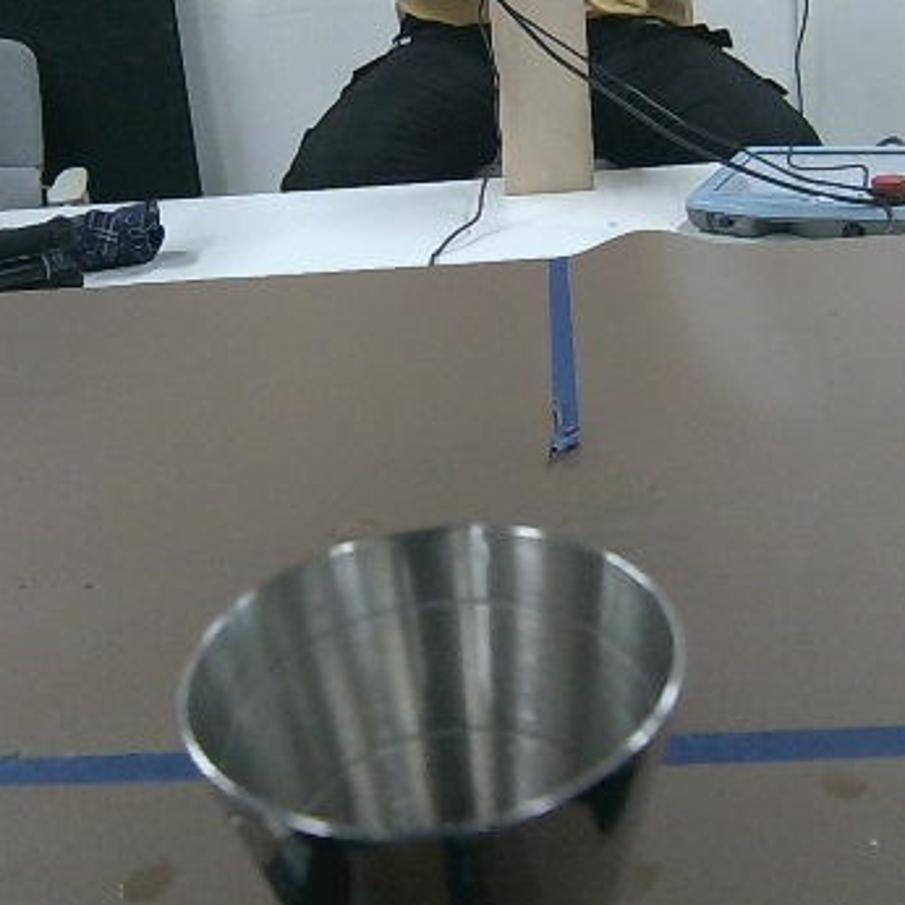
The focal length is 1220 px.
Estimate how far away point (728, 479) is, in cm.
39.7
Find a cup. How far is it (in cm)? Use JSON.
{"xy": [422, 720], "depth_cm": 13.5}
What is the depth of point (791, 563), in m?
0.345
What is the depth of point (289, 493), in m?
0.415
